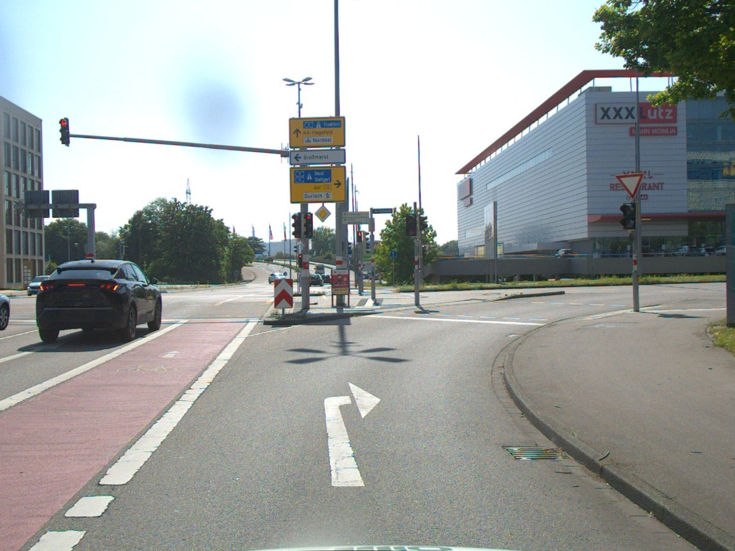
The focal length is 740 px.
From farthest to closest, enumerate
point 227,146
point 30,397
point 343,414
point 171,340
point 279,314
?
point 227,146, point 279,314, point 171,340, point 30,397, point 343,414

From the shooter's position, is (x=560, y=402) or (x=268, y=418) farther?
(x=560, y=402)

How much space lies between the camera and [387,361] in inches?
489

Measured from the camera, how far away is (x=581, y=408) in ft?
25.8

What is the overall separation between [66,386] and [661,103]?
13979mm

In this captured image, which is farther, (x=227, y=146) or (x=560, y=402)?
(x=227, y=146)

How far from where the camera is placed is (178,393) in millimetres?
9416

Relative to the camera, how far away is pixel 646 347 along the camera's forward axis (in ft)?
41.2

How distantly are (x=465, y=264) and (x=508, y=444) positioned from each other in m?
61.4

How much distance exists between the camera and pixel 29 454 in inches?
246

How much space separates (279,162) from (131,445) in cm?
1963

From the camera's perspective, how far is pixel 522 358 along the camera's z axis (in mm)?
12001

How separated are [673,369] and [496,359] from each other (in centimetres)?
316

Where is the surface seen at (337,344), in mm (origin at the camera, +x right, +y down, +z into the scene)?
(-611, 1322, 15028)

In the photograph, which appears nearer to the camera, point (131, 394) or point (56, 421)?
point (56, 421)

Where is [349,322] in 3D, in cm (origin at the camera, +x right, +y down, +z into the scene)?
(-50, 123, 2046)

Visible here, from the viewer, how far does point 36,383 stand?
10.0m

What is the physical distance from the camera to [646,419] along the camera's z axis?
726 centimetres

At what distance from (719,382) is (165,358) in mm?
8606

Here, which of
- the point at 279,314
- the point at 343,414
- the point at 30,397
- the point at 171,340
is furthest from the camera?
the point at 279,314

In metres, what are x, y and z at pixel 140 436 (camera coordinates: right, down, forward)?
(-2.18, 1.47, 7.08)

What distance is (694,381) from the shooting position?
9089mm

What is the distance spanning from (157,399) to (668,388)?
6082mm
